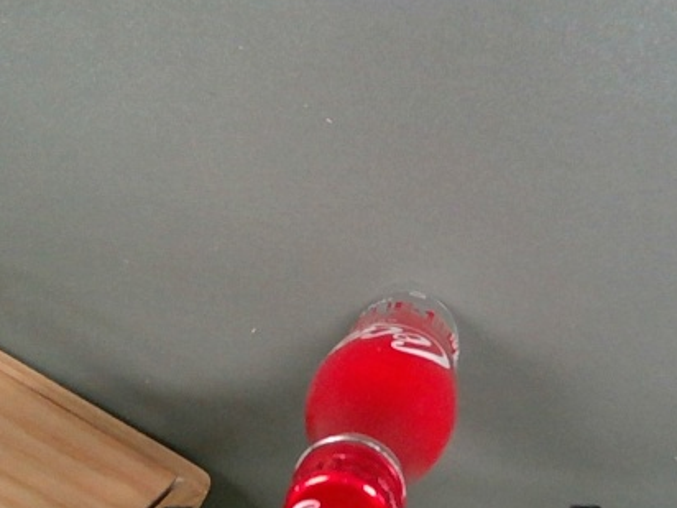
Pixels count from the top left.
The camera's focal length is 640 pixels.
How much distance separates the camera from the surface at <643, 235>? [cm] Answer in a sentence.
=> The z-distance from the camera to the surface at <643, 235> is 29.6 cm.
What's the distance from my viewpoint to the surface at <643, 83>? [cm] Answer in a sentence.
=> Measured from the camera, the surface at <643, 83> is 28.9 cm away.
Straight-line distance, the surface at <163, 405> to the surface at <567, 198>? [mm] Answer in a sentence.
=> The surface at <163, 405> and the surface at <567, 198> sit about 237 mm from each other.
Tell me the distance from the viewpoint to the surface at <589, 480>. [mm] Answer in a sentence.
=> The distance between the lens and the surface at <589, 480> is 313 mm.
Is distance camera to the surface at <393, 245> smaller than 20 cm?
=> No.
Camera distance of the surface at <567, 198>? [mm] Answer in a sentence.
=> Along the camera's viewing axis, the surface at <567, 198> is 301 mm out.
